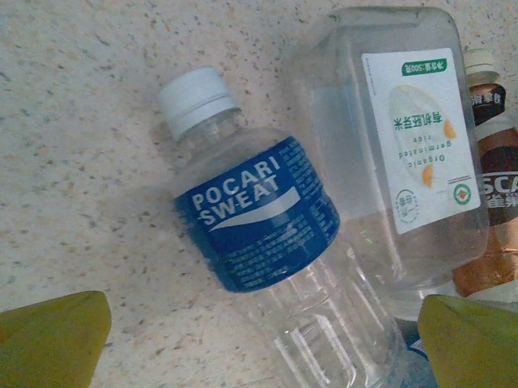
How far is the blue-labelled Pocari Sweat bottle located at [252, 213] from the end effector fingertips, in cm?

approx. 3.4 centimetres

